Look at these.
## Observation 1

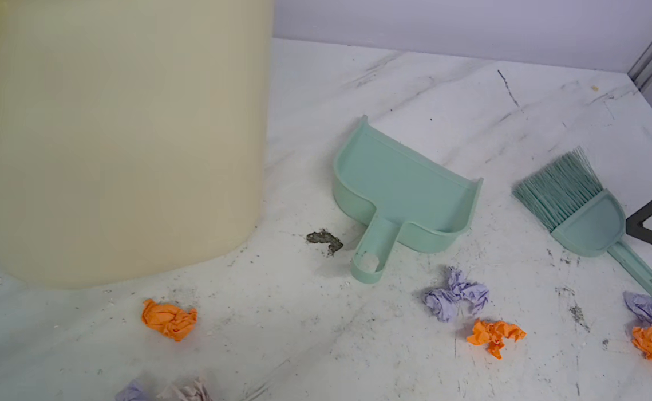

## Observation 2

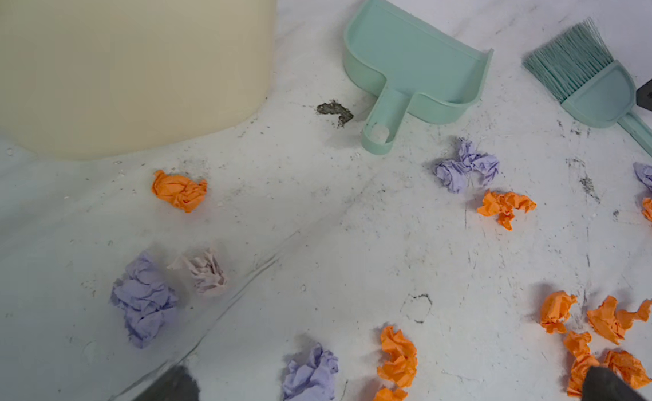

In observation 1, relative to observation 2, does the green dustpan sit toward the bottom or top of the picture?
bottom

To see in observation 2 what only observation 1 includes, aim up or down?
up

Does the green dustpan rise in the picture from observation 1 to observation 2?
yes

